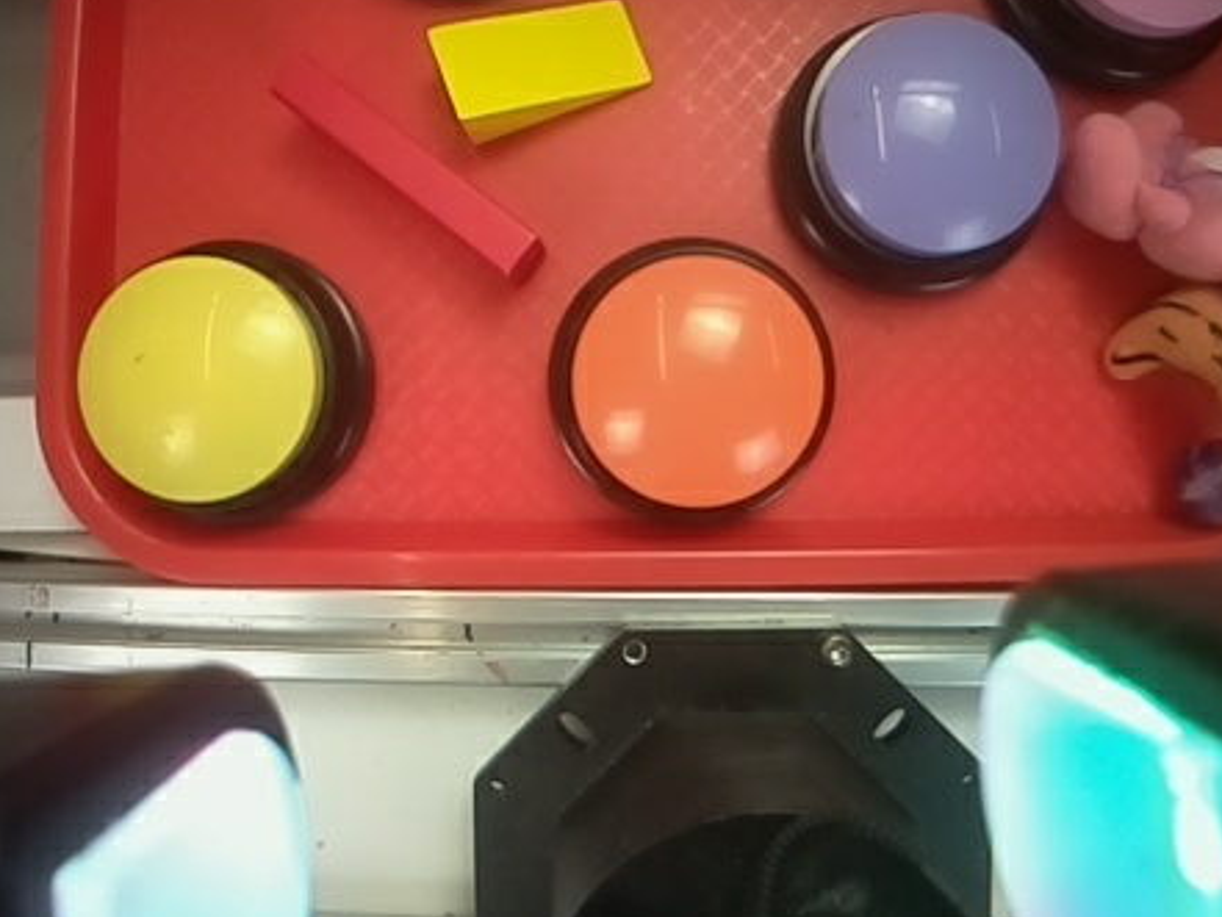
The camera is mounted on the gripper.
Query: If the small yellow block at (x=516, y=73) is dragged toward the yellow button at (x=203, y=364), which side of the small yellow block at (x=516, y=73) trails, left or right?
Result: Right.
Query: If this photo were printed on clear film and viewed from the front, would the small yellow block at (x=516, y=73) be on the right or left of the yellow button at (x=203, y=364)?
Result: Right.
